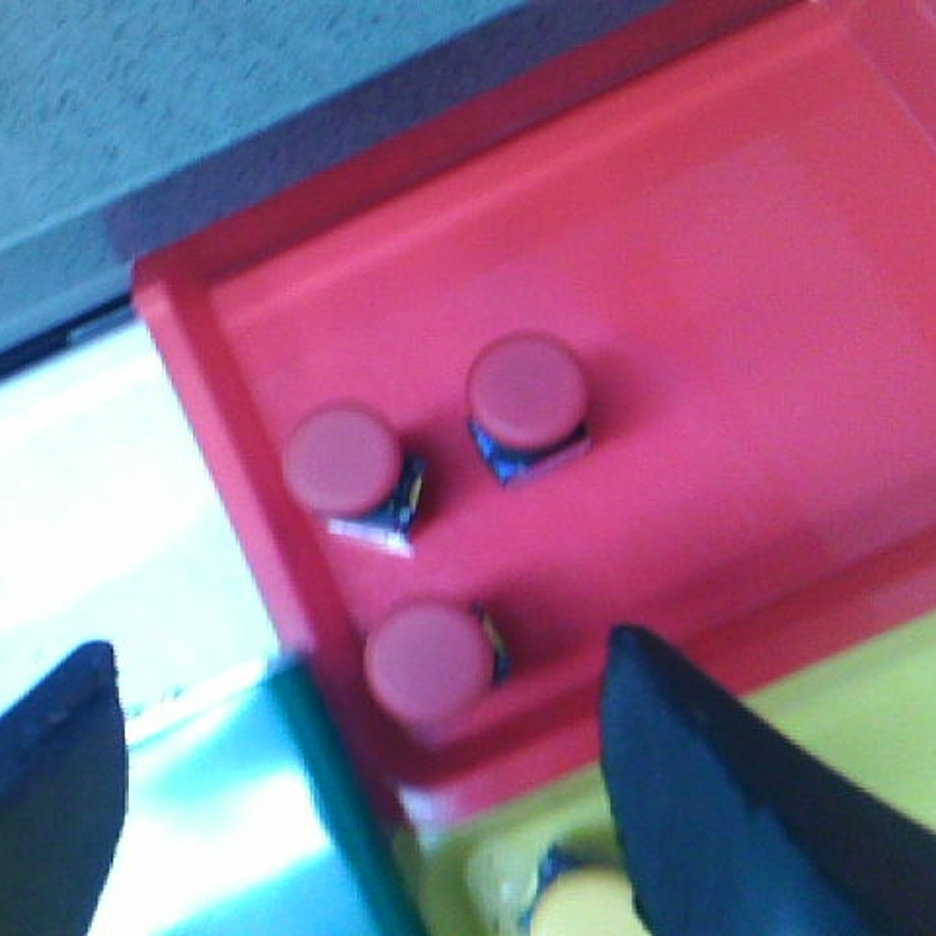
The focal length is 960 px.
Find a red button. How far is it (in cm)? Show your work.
Pixel: (525, 385)
Edges: (485, 349), (571, 434)
Size in the image = √((571 - 485)² + (434 - 349)²) = 121 px
Physical size ≈ 3.8 cm
Distance from the camera = focal length · physical size / size in the image = 960 · 3.8 / 121 = 30.1 cm
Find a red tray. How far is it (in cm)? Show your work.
Pixel: (745, 233)
Edges: (519, 83), (784, 672)
Size in the image = √((784 - 519)² + (672 - 83)²) = 646 px
Physical size ≈ 23.1 cm
Distance from the camera = focal length · physical size / size in the image = 960 · 23.1 / 646 = 34.3 cm
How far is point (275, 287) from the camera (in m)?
0.404
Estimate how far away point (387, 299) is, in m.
0.394
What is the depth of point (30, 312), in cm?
37.4
